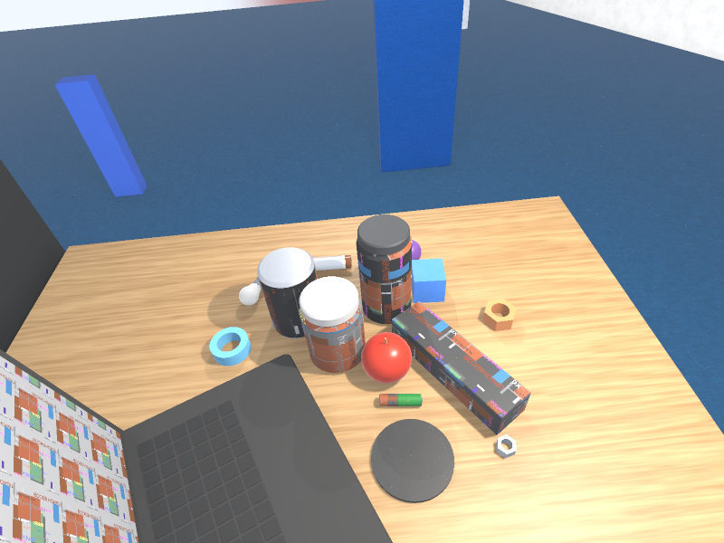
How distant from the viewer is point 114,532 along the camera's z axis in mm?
408

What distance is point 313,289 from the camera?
54.0 cm

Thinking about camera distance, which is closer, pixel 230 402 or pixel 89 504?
pixel 89 504

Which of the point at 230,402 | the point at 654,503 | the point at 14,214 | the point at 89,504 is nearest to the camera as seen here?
the point at 89,504

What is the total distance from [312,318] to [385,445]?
0.165 meters

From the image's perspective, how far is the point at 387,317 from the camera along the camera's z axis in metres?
0.616

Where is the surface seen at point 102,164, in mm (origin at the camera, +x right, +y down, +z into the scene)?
(-1108, -458, 1924)

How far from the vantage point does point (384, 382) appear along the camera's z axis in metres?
0.545

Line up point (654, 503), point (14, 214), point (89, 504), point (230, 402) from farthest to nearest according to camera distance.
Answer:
point (14, 214), point (230, 402), point (654, 503), point (89, 504)

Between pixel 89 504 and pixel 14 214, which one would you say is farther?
pixel 14 214

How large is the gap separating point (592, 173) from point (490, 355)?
1661 millimetres

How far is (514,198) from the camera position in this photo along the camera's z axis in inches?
72.36

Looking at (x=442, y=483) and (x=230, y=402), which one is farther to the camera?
(x=230, y=402)

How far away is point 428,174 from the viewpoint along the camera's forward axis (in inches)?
79.10

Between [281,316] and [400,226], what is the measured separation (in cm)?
19.4

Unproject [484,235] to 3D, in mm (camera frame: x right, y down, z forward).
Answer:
(206, -60, 756)

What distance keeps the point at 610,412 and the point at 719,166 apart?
194.0cm

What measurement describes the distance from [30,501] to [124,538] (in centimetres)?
11.8

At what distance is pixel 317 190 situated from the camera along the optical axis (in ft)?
6.480

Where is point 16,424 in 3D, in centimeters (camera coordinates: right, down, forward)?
(-27.9, 12.4, 36.3)

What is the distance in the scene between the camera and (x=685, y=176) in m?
1.871

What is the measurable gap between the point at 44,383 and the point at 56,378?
205 millimetres

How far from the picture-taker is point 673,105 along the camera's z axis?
231.5 centimetres
